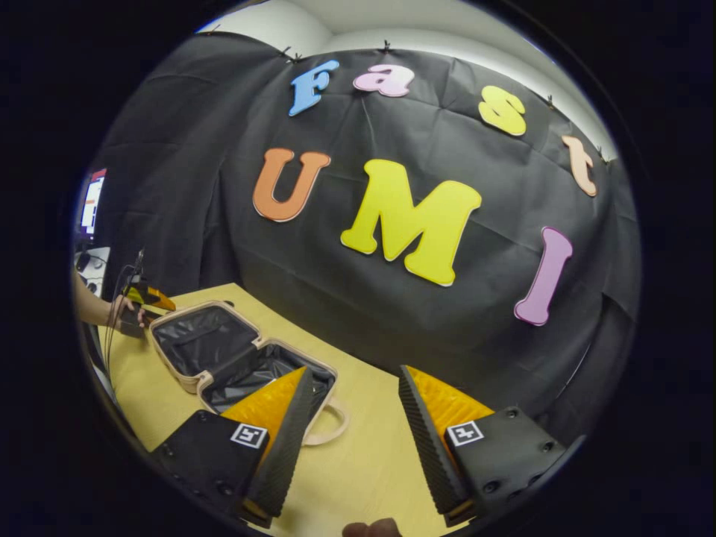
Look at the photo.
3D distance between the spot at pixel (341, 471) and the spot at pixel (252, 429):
17.5 in
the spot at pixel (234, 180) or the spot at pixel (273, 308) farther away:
the spot at pixel (273, 308)
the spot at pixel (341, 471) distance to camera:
12.1 in
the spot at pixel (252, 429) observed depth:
2.5 in
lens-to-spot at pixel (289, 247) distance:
32.0 in
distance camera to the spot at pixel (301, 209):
30.2 in
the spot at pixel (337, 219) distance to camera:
29.9 in
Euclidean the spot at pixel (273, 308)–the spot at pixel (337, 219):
17.3 in
